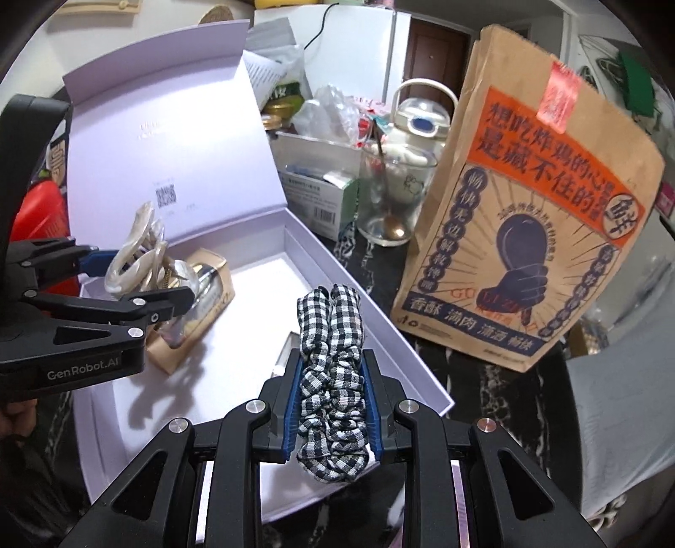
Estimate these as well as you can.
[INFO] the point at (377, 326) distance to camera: 6.8 in.
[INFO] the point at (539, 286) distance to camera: 5.5 in.
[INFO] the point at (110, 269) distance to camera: 4.7 in.
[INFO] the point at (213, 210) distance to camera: 8.4 in.
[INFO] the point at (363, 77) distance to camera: 24.7 in.
